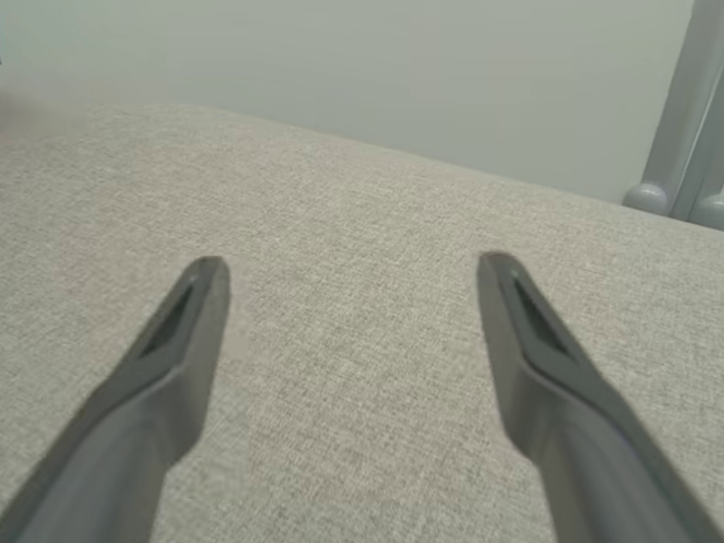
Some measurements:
The spot at pixel (x=101, y=190) is at a depth of 30 centimeters.
Measured from the camera, the spot at pixel (x=248, y=343) is 22 centimeters away.
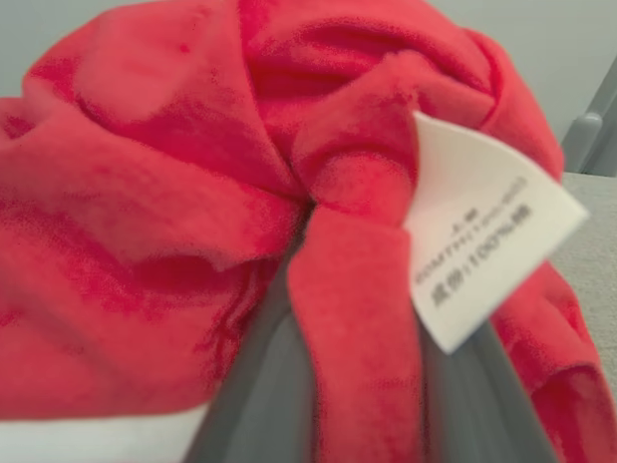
The spot at pixel (x=550, y=12) is at a depth of 51 centimeters.
Measured from the camera, the spot at pixel (x=539, y=41) is 54 centimeters away.
